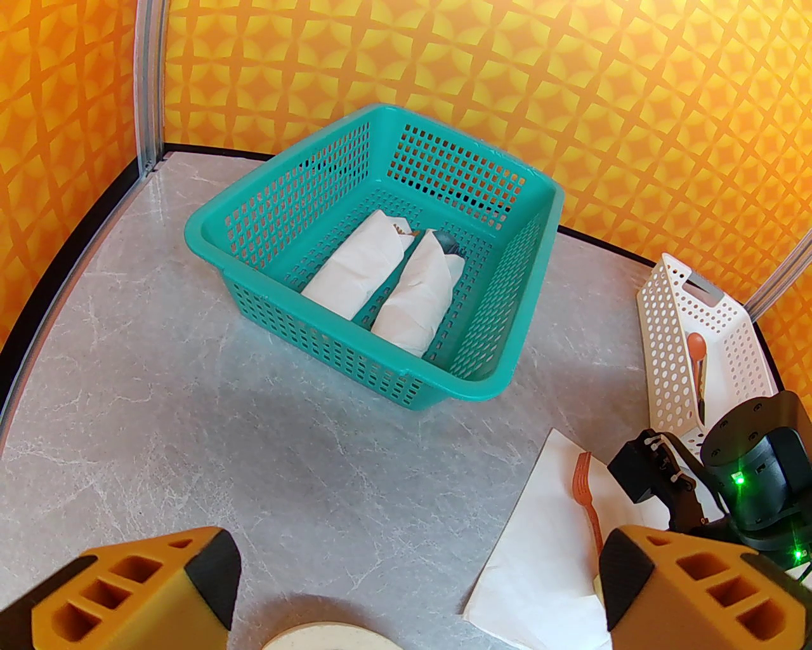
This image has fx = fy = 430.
**To move the orange fork at (582,495) toward the middle of the image, do I slide it right or left?**
left

**Could a small leftward step, from the camera's view, help line the gripper up with the orange fork at (582,495)?**
no

